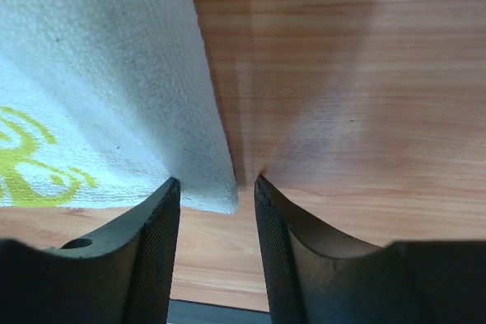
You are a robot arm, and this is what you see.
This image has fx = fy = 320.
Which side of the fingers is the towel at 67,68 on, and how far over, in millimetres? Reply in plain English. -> Compared with the fingertips, the towel at 67,68 sits off to the side by 46 mm left.
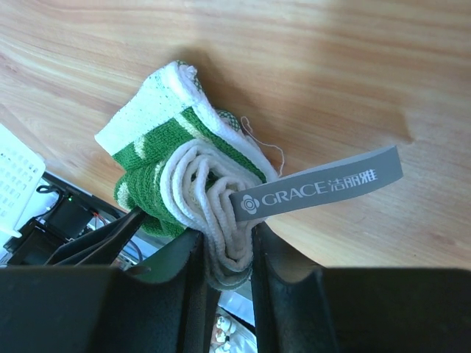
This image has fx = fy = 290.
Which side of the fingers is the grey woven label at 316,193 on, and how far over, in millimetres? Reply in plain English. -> Compared with the fingertips, the grey woven label at 316,193 sits off to the side by 30 mm right.
